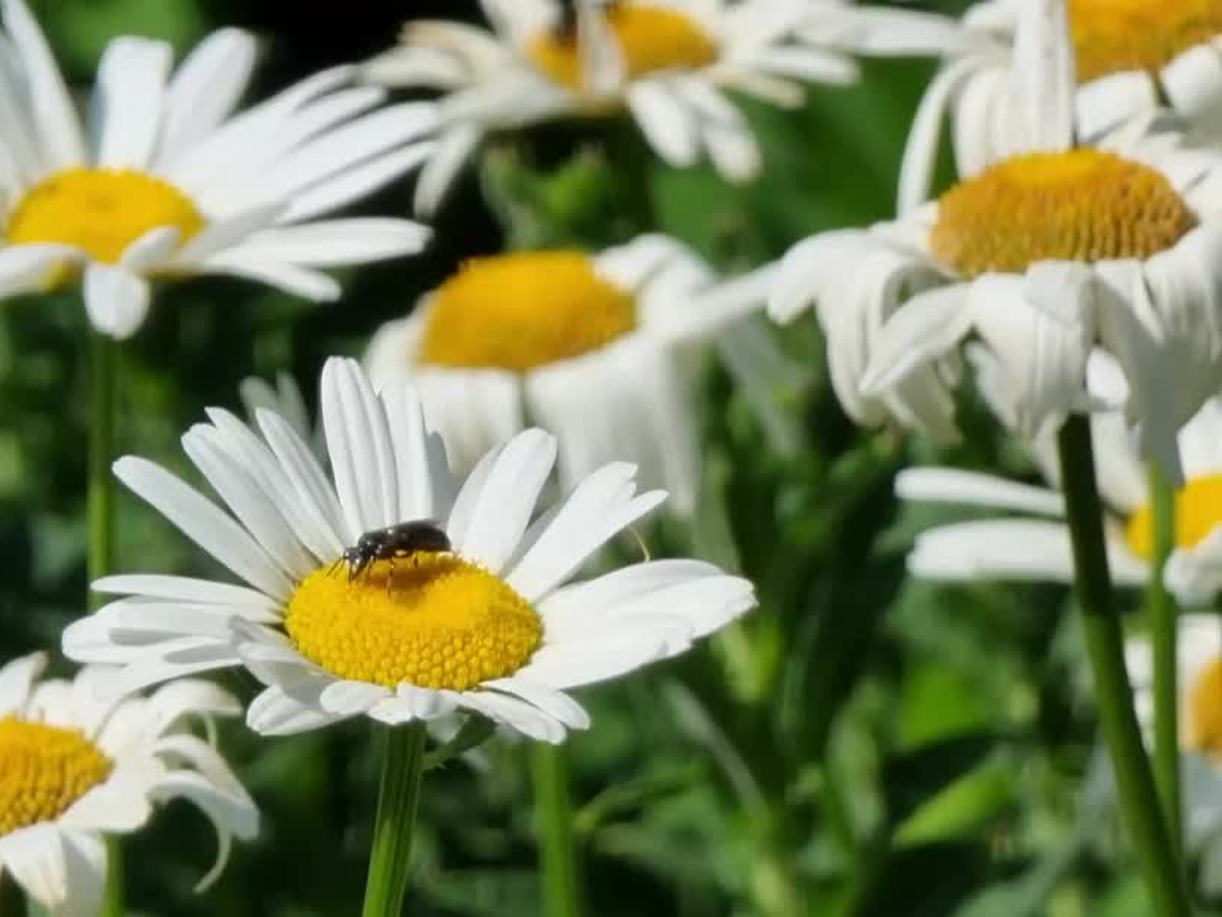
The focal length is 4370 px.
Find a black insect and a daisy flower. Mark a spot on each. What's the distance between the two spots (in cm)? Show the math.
Black insect: at (395, 545), depth ≈ 37.1 cm
Daisy flower: at (412, 598), depth ≈ 36.2 cm
Offset in the image plane ≈ 0.5 cm
Depth offset = 37.1 − 36.2 = 0.9 cm
Distance = √(offset in the image plane² + depth offset²) = √(0.5² + 0.9²) = 1.0 cm
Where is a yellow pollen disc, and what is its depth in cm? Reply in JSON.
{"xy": [414, 624], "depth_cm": 35.7}
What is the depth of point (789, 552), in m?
0.506
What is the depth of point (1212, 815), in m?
0.480
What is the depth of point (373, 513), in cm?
38.2
